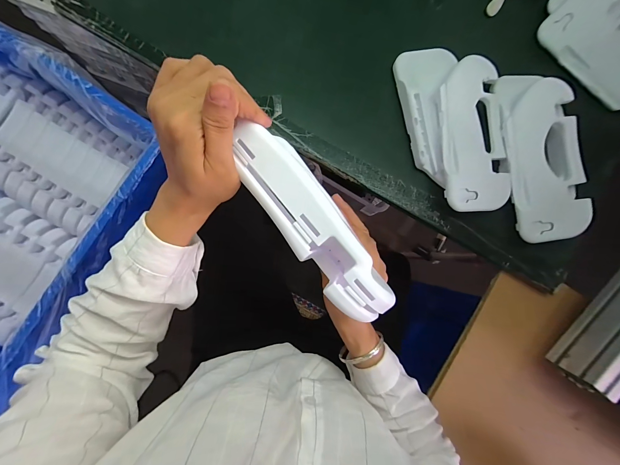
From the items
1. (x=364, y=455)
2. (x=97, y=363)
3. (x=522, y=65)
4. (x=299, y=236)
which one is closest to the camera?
(x=299, y=236)

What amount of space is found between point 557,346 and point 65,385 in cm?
70.9

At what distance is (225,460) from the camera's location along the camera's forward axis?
0.19m

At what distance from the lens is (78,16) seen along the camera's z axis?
1.593 ft

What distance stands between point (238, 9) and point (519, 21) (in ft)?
1.80

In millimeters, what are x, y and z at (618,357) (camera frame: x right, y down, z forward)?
(515, 209, 463)

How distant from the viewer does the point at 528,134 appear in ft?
1.57

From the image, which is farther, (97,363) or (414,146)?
(414,146)

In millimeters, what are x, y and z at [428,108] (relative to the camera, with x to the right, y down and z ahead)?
(203, -213, 476)

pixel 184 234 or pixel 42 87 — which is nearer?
pixel 184 234

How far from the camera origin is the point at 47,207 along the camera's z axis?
63.0 centimetres

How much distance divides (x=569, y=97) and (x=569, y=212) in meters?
0.20

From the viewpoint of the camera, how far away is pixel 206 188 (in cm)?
20.5

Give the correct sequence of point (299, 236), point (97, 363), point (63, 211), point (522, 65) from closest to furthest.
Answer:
point (299, 236), point (97, 363), point (522, 65), point (63, 211)

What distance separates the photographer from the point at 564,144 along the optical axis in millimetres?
498

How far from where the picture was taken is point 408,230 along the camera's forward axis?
4.378 ft

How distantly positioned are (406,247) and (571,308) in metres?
0.84

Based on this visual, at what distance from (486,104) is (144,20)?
64.1 cm

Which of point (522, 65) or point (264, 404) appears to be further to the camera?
point (522, 65)

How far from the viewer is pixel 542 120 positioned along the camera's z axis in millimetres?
480

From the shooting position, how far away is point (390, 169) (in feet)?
1.63

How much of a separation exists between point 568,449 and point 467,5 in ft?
2.96

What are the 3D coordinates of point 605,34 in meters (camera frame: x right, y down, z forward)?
(0.536, -0.360, 0.502)
